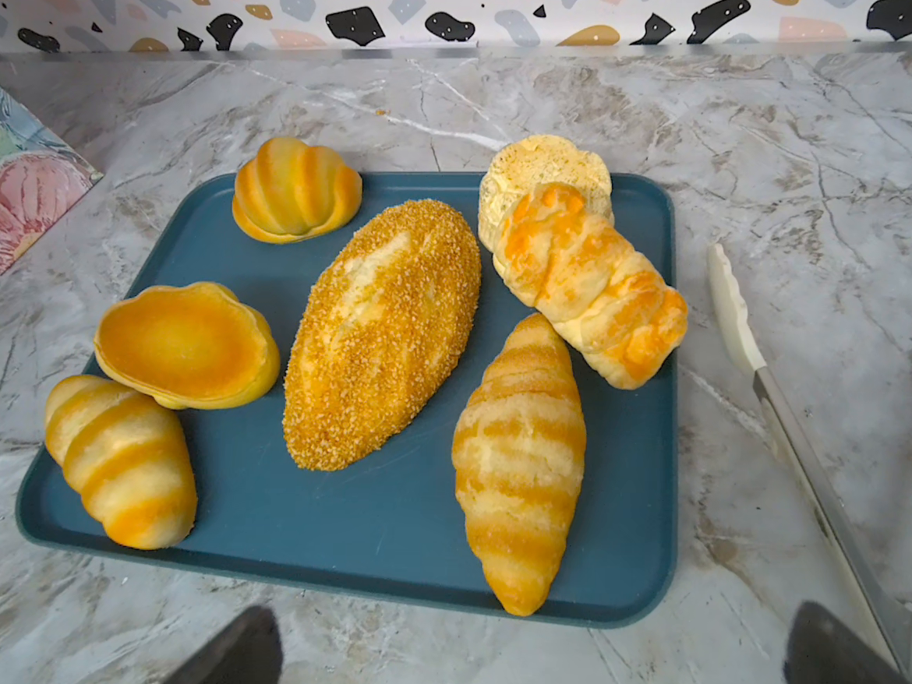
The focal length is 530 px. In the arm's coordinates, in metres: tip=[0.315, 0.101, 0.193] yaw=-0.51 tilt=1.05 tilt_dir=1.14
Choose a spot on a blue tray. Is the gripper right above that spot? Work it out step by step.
Blue tray: pixel (360, 530)
Going straight down, the gripper lands at: (581, 669)
Gap right in the image ≈ -0.115 m
Gap up in the image ≈ 0.063 m
Image right, in the arm's axes = (cos(yaw), sin(yaw)) = (cos(-0.51), sin(-0.51)) = (0.873, -0.488)
Image up, in the arm's axes = (-sin(yaw), cos(yaw)) = (0.488, 0.873)
Move = gap right × image right + gap up × image up = -0.115 × (0.873, -0.488) + 0.063 × (0.488, 0.873) = (-0.070, 0.111) m
Goal = tip + move = (0.315, 0.101) + (-0.070, 0.111) = (0.245, 0.212) m
Distance to move = √((-0.070)² + 0.111²) = 0.131 m
Lined up (within 0.02 m)? 0.131 ≥ 0.02, so no
